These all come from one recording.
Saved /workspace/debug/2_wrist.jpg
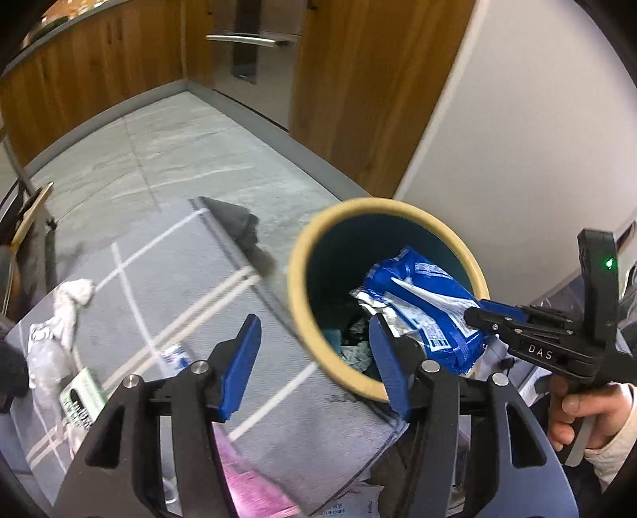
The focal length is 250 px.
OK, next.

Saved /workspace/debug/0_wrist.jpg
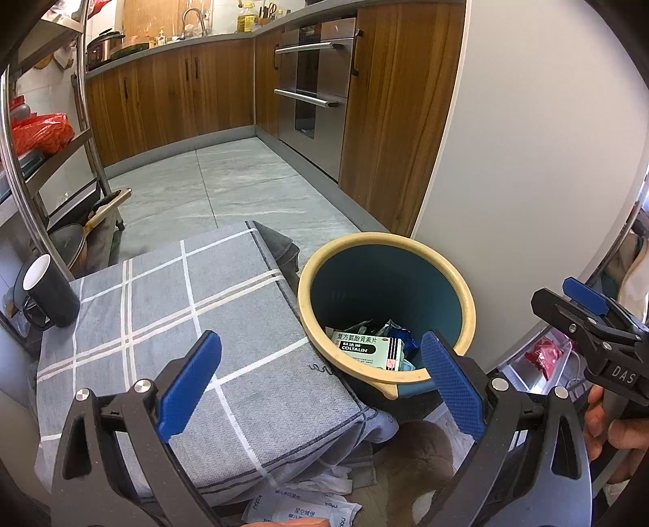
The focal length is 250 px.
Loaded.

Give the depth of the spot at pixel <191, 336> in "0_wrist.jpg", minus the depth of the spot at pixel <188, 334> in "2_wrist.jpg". 7.6 centimetres
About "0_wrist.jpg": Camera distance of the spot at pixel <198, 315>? ~32.3 centimetres
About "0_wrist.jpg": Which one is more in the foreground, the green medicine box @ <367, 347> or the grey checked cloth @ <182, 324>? the grey checked cloth
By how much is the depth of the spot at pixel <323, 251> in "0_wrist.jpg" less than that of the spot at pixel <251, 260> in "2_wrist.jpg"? 17.3 centimetres
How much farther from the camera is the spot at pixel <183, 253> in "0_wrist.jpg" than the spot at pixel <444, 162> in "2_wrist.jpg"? 11.2 centimetres
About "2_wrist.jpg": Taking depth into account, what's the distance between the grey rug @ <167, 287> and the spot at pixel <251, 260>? ~30.9 centimetres
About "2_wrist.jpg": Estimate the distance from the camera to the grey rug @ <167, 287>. ~24.6 centimetres
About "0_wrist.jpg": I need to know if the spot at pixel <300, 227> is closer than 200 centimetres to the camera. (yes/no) yes
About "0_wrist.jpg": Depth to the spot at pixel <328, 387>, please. ~26.5 centimetres
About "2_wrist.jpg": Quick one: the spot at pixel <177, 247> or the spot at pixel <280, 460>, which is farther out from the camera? the spot at pixel <177, 247>
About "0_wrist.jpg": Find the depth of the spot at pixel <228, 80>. ~118.6 centimetres
